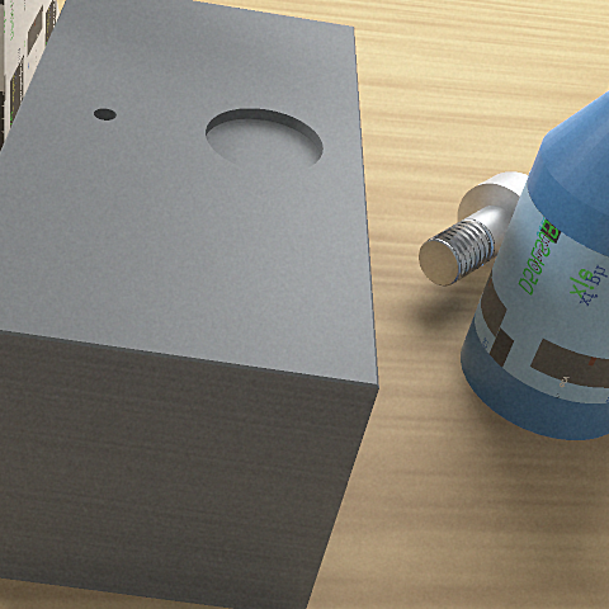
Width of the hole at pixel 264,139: 2.8 centimetres
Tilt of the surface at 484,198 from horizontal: 90 deg
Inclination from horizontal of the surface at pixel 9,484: 90 deg
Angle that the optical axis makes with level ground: 39 deg
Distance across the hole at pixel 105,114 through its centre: 0.5 centimetres
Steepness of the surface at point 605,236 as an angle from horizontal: 90 deg
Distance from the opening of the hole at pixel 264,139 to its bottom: 0.3 centimetres
